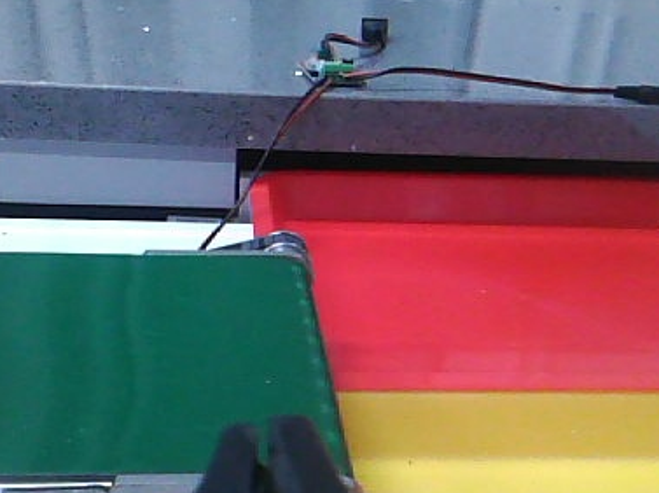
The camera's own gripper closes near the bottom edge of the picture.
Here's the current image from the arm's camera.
Measured sideways from the fingers, the position of the red tray at (460,282) is 124 mm right.
